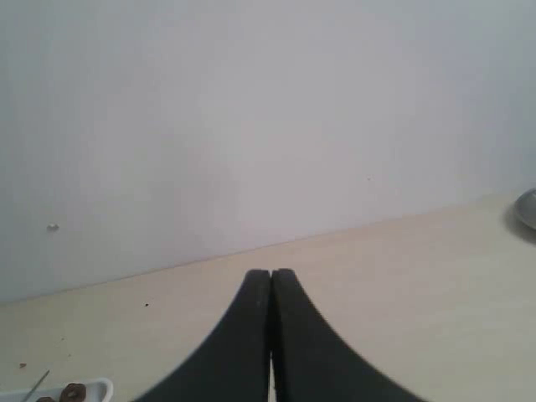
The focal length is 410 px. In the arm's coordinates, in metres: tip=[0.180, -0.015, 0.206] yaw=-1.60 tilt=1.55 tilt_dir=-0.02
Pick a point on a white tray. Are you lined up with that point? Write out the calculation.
White tray: pixel (99, 389)
Spot straight below the gripper: below the image
Error right in the image ≈ -0.249 m
Error up in the image ≈ 0.244 m
Image right, in the arm's axes = (cos(yaw), sin(yaw)) = (cos(-1.60), sin(-1.60)) = (-0.029, -1.000)
Image up, in the arm's axes = (-sin(yaw), cos(yaw)) = (1.000, -0.029)
Move = error right × image right + error up × image up = -0.249 × (-0.029, -1.000) + 0.244 × (1.000, -0.029) = (0.251, 0.242) m
New position = tip + move = (0.180, -0.015) + (0.251, 0.242) = (0.431, 0.227) m
Distance to move = √(0.251² + 0.242²) = 0.349 m
Lined up (within 0.02 m)? 0.349 ≥ 0.02, so no
